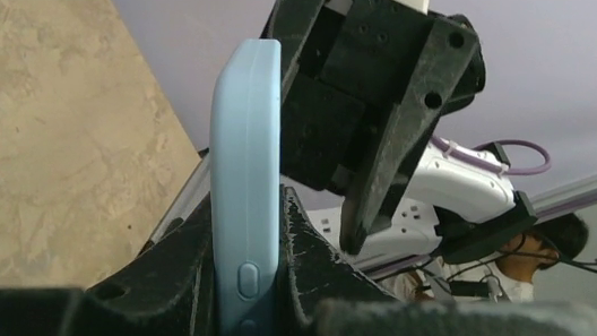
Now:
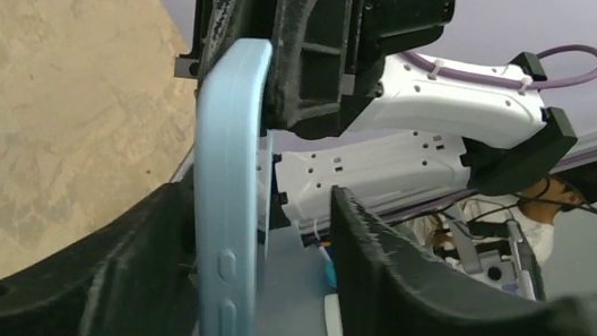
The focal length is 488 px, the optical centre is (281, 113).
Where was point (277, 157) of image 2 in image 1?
hidden
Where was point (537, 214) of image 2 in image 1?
[516, 272]
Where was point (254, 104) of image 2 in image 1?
moved
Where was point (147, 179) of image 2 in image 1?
[128, 234]
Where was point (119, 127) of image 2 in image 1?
[101, 181]
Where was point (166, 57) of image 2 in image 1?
[149, 113]
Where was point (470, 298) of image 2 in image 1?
on the gripper
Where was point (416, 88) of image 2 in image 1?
moved
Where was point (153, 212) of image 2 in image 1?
on the gripper
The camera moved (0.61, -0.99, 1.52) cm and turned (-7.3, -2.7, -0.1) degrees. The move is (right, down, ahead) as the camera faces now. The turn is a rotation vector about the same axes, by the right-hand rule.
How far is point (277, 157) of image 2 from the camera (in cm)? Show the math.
Same point in image 1: hidden, so can't triangulate
Depth ≈ 53.1 cm
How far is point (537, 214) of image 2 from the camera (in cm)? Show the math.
Same point in image 1: (516, 272)
Lens distortion: small
Corrected for the turn = (516, 272) rotated by (7.3, 2.7, 0.1) degrees = (536, 209)
Parallax in y = 209 − 214 = -5 px, too small to triangulate
Depth ≈ 164.6 cm
